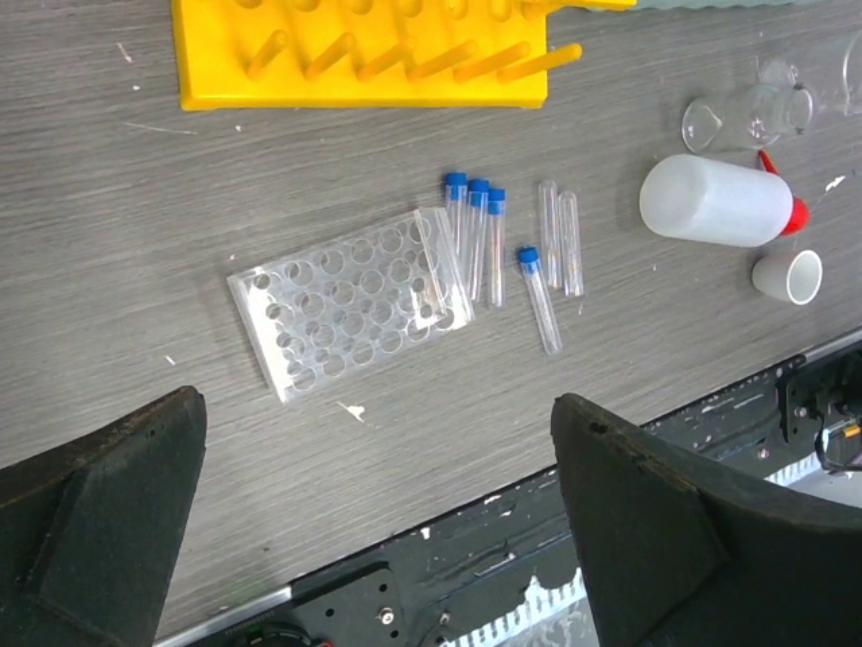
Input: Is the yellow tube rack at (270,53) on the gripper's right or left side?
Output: left
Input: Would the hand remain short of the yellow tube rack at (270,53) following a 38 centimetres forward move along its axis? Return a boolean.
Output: False
